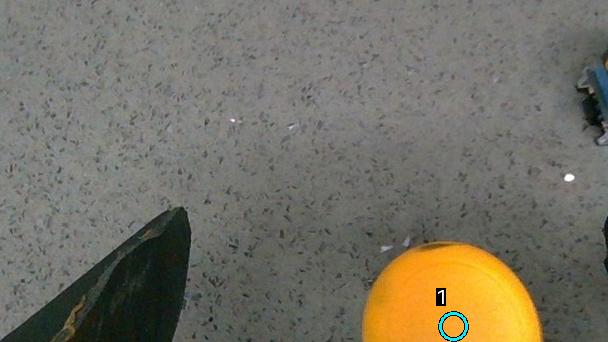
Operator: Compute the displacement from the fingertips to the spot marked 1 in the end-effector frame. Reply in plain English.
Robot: The end effector reaches the spot marked 1 with its fingertips after moving 1.3 centimeters right, 1.8 centimeters down and 1.2 centimeters back.
